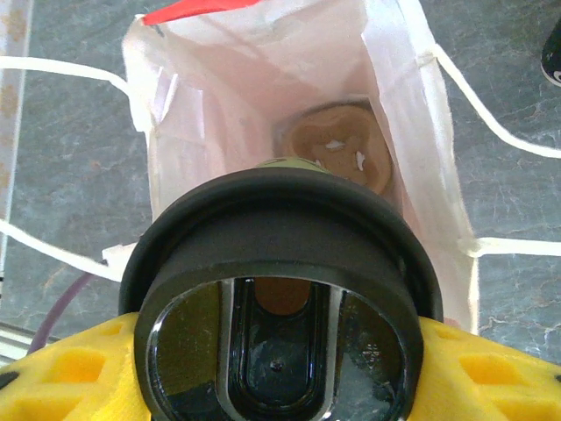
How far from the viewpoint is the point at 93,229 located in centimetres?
51.3

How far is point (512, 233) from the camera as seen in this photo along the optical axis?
34.1 cm

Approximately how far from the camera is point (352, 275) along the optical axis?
0.213 feet

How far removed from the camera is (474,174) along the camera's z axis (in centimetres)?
35.4

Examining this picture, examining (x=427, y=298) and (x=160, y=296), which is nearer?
(x=160, y=296)

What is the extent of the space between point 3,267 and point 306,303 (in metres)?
0.688

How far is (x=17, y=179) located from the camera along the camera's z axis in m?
0.571

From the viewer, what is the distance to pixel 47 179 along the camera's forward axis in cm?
54.9

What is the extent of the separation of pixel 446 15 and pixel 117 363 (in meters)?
0.440

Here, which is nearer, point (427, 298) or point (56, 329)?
point (427, 298)

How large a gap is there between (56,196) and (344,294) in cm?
60.1

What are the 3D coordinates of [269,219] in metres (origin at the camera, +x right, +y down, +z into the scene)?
(-0.003, 0.003, 0.075)

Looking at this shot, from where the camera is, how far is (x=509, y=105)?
347 mm

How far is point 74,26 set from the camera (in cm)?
54.6

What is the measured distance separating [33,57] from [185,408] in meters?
0.702

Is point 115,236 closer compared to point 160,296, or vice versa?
point 160,296

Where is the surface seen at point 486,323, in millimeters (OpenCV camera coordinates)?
(206, 117, 344)
